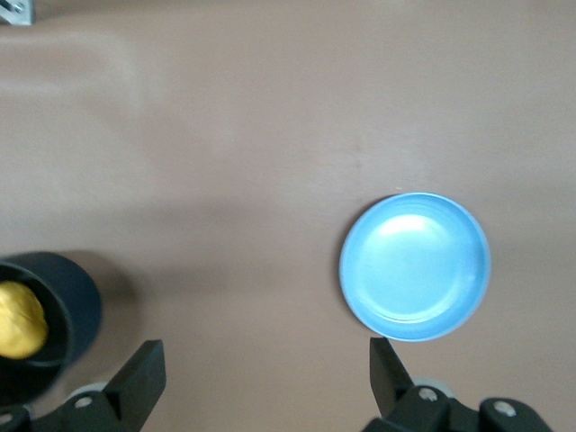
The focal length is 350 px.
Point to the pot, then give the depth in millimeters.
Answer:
(67, 301), 387 millimeters

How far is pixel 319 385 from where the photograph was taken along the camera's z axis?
48.0cm

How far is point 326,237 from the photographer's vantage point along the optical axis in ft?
1.529

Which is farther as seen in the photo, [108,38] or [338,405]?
[338,405]

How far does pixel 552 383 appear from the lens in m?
0.494

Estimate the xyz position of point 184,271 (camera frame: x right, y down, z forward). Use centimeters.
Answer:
(-14.0, 7.2, 46.2)

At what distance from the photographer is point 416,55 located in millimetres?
455

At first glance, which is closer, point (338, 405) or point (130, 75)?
point (130, 75)

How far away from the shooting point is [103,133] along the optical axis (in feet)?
1.460

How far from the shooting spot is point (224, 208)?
45.8 cm

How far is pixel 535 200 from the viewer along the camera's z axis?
0.475m

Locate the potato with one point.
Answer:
(18, 319)

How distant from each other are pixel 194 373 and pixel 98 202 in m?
0.262

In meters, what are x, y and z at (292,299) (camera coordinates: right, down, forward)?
(0.004, 0.110, 0.470)

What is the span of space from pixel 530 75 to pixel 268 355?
51.8 centimetres

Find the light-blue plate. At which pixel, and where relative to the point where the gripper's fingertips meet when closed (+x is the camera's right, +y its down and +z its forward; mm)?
(414,266), offset (178, 7, 304)

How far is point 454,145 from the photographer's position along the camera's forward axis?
0.465m

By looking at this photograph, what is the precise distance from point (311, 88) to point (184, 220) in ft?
0.783

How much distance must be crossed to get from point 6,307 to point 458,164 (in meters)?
0.594
